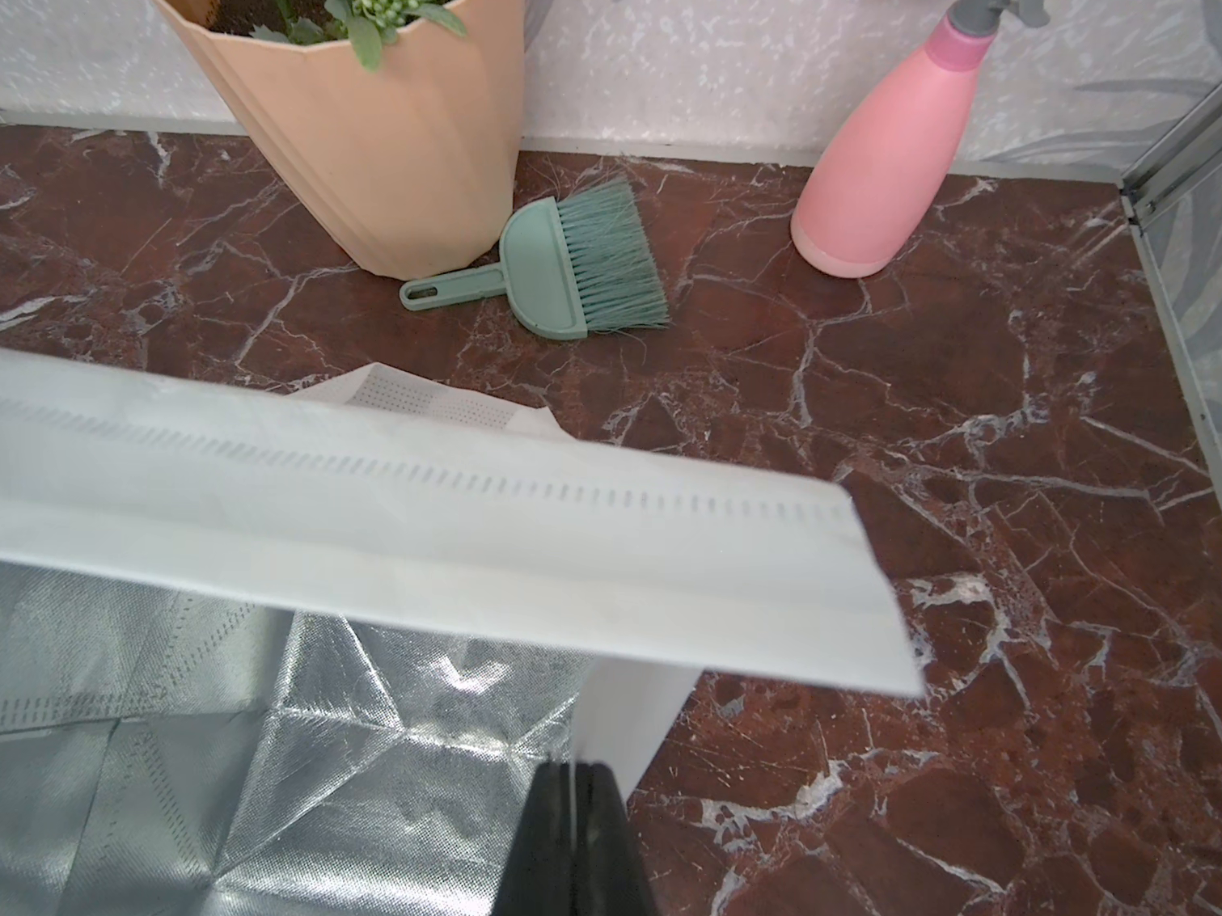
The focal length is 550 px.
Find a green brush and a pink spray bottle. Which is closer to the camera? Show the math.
Green brush: at (579, 282), depth: about 41.6 cm
Pink spray bottle: at (881, 171), depth: about 35.6 cm
Compare the depths: 35.6 < 41.6
Closer: pink spray bottle
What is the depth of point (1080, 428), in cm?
38.6
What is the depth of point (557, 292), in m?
0.415
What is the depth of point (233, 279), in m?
0.429
